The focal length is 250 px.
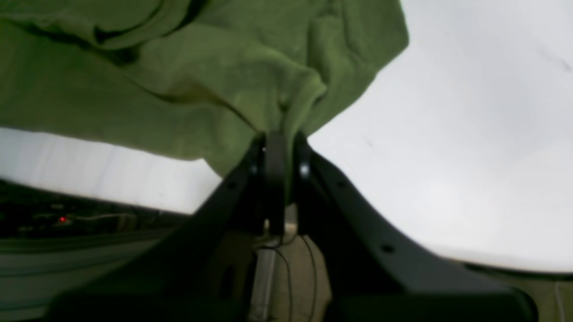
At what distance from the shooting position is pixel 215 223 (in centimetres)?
6.6

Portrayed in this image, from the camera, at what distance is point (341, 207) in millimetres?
70

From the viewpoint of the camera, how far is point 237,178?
8.5 cm

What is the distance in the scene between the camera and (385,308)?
38 mm

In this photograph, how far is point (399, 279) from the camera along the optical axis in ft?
0.160

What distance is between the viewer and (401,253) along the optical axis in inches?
2.19

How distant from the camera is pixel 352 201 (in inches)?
2.89
